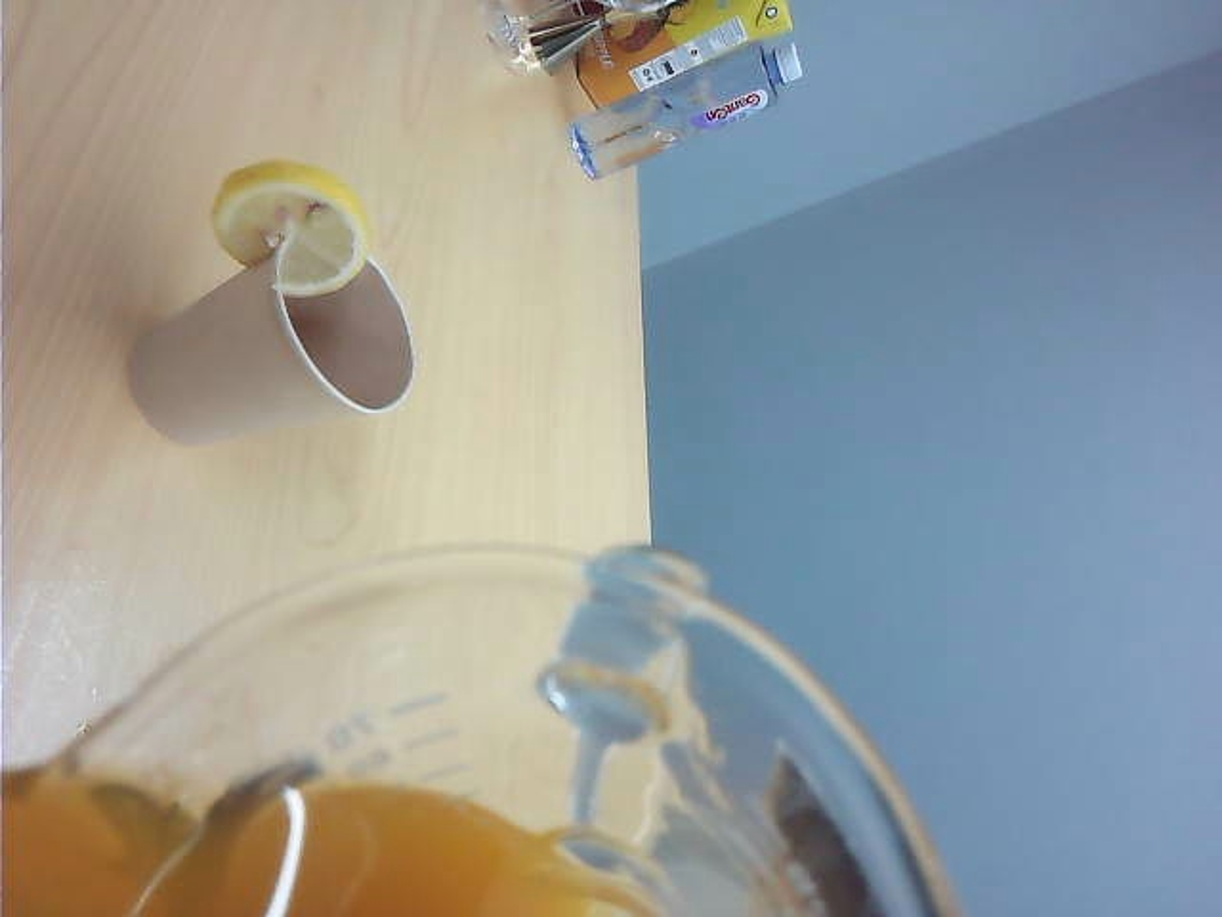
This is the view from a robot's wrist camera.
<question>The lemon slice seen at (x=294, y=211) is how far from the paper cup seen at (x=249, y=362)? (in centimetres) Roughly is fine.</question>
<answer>about 6 cm</answer>
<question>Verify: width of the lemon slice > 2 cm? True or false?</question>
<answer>true</answer>
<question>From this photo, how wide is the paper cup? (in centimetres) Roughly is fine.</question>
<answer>about 6 cm</answer>
